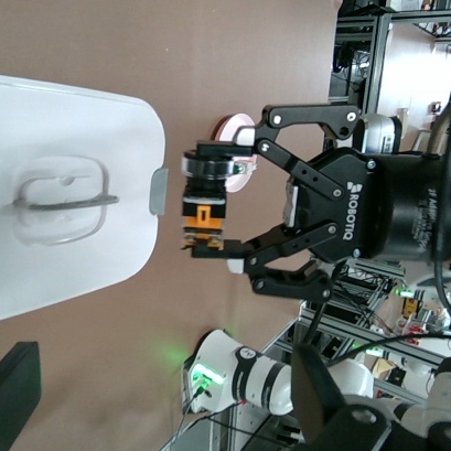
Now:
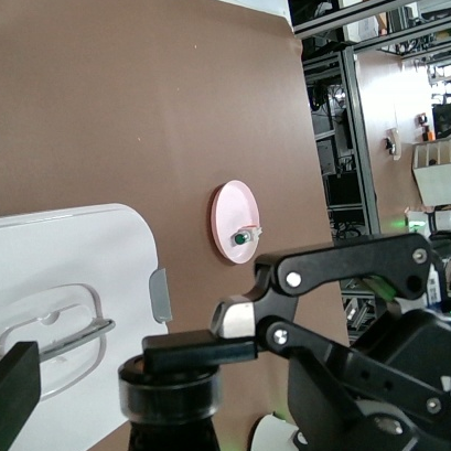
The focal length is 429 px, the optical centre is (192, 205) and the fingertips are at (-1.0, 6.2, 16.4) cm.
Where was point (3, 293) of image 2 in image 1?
[34, 147]
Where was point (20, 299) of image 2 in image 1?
[46, 157]
